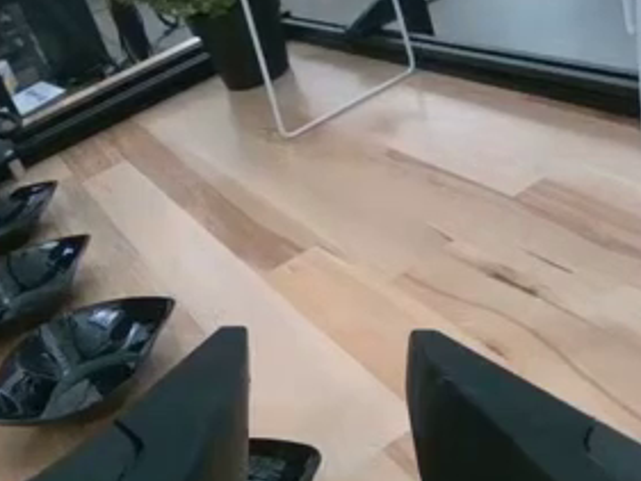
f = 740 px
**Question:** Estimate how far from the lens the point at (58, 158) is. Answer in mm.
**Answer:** Its depth is about 676 mm.

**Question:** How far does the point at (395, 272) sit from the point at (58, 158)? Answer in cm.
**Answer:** Close to 42.2 cm.

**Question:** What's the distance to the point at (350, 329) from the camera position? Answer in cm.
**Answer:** Close to 35.0 cm.

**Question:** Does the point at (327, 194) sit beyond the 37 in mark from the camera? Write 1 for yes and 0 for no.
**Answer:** 0

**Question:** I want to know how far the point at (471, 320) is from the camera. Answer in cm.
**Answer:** I'd estimate 33.4 cm.

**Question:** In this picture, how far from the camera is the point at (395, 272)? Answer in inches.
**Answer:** Around 14.9 in.

